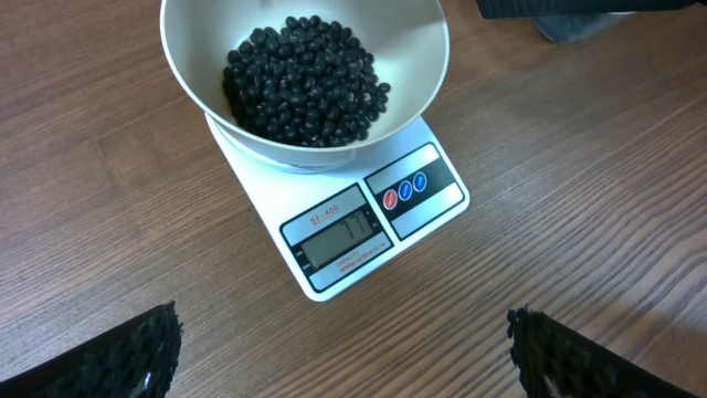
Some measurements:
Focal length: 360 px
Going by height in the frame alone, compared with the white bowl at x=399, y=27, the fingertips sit lower.
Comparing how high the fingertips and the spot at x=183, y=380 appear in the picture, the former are higher.
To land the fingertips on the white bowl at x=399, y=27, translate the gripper 1.3 inches right, 2.8 inches up and 8.6 inches forward.
